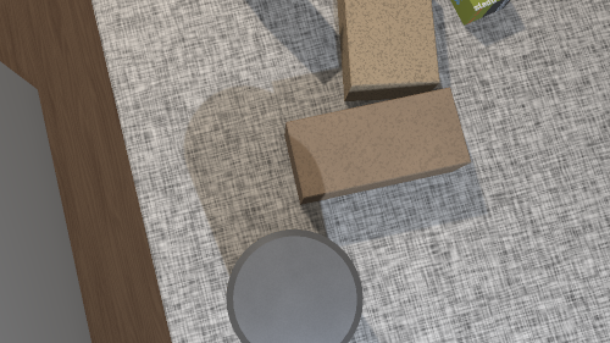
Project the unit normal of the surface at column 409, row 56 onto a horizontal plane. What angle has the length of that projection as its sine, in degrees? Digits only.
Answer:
0
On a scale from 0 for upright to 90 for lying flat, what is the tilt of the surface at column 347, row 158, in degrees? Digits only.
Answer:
90
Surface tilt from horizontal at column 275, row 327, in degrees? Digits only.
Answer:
0
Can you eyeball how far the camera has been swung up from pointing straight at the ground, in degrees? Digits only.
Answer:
11
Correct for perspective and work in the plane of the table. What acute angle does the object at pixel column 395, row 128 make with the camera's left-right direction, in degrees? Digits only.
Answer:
13
